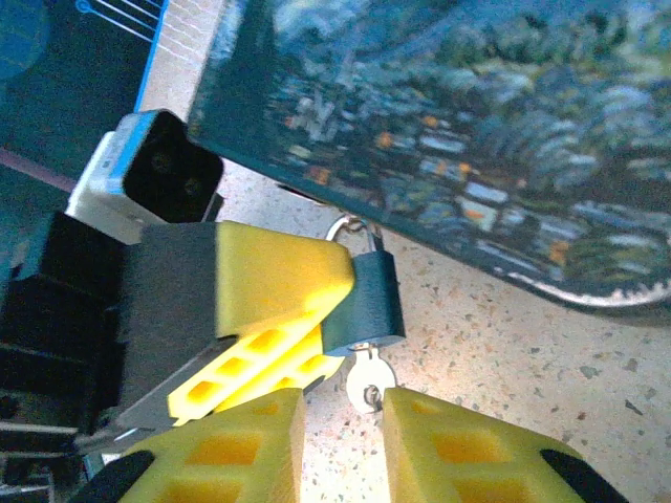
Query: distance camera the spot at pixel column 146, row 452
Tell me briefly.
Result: Looks like 64 millimetres.
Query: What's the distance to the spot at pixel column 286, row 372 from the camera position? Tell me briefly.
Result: I'd estimate 126 millimetres.
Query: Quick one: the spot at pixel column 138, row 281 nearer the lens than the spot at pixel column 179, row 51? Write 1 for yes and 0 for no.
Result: 1
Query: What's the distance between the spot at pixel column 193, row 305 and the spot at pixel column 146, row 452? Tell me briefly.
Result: It comes to 47 millimetres.
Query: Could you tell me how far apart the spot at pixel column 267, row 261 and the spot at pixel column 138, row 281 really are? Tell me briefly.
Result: 42 millimetres
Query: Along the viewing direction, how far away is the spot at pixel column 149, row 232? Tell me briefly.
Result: Roughly 130 millimetres from the viewpoint.
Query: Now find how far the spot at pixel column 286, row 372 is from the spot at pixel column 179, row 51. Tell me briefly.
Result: They're about 487 millimetres apart.
